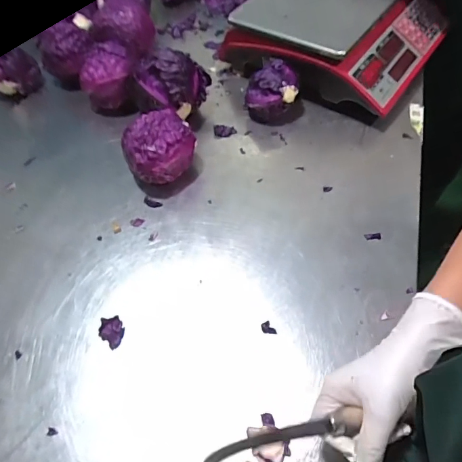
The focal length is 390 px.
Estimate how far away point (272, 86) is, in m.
0.599
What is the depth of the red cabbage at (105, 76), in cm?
64.4
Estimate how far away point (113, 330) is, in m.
0.452
